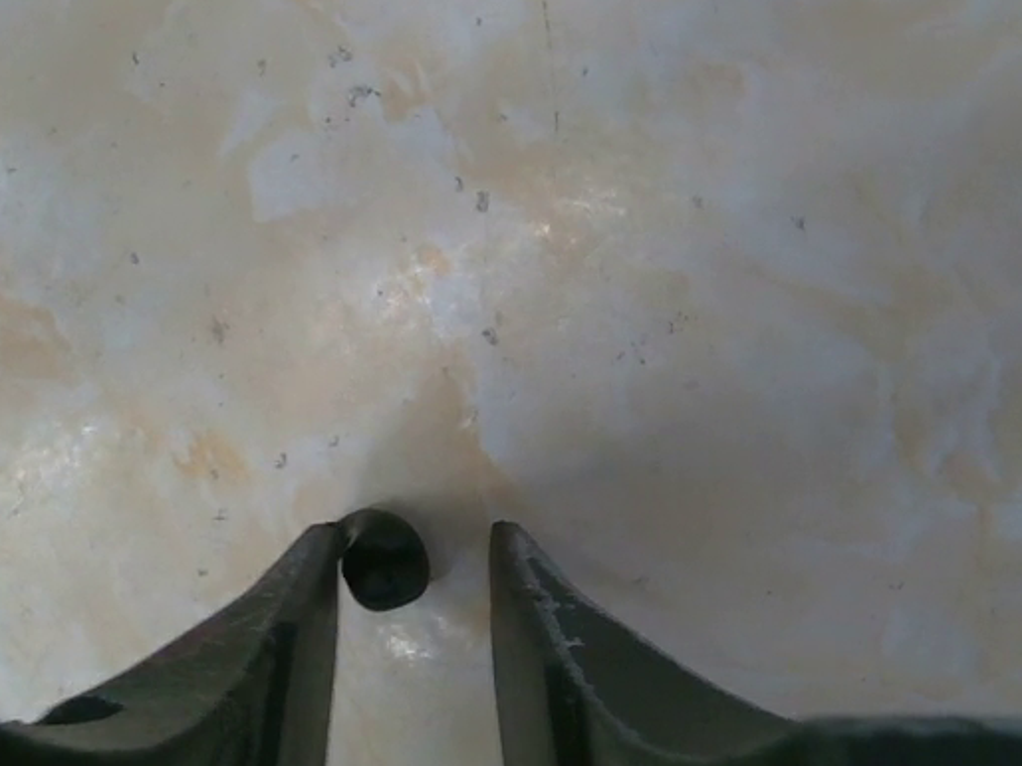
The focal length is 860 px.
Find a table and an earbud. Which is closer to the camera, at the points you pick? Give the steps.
Table: at (788, 241), depth ~ 12.9 cm
Earbud: at (385, 560), depth ~ 15.2 cm
Depths: 12.9 < 15.2
Answer: table
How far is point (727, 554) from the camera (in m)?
0.141
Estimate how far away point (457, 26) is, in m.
0.138
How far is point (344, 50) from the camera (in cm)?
14.4
